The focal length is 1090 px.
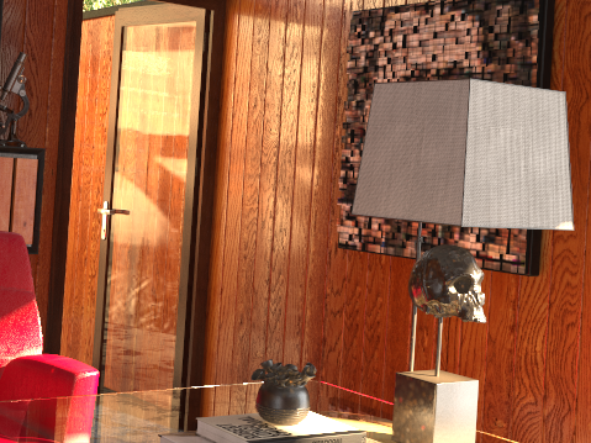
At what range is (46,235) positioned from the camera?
4349 millimetres

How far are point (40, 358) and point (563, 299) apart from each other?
59.6 inches

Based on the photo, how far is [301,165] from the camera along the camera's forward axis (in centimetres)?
430

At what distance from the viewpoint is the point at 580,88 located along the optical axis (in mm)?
3222

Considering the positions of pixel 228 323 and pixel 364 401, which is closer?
pixel 364 401

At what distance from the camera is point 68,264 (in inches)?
234

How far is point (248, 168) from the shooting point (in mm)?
4592

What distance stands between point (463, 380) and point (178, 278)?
279cm

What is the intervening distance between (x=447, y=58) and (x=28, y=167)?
1.55m

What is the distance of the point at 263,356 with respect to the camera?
4469 millimetres

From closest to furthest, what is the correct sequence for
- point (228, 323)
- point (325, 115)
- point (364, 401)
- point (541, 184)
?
point (541, 184)
point (364, 401)
point (325, 115)
point (228, 323)

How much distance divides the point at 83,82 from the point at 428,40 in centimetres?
274

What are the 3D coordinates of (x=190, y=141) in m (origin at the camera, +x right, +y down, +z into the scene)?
(-0.47, -0.36, 4.84)

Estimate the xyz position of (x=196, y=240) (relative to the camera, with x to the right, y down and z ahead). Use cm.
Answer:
(-43, 8, 478)

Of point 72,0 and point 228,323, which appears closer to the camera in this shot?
point 72,0

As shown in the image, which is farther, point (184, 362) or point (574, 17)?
point (184, 362)

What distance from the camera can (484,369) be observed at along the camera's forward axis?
11.5 ft

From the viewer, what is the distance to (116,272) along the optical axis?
5199 millimetres

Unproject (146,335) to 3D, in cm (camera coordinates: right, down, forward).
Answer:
(-68, 52, 504)

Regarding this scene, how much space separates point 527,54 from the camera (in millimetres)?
3293

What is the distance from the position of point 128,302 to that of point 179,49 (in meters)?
1.20

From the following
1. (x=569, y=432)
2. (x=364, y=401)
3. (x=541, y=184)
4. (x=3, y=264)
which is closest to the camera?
(x=541, y=184)

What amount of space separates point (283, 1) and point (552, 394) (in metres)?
1.98
